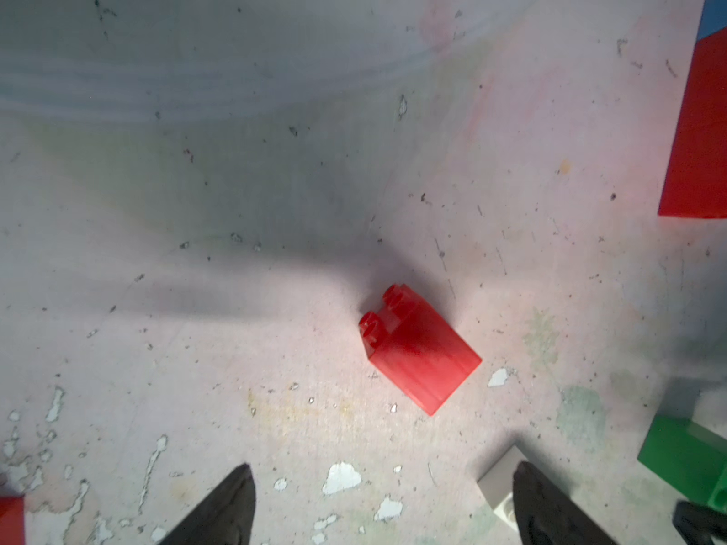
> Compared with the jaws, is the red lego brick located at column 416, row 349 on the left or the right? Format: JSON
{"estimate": "right"}
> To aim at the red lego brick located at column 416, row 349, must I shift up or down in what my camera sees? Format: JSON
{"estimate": "up"}
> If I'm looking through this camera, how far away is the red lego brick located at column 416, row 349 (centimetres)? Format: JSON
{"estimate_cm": 12.3}
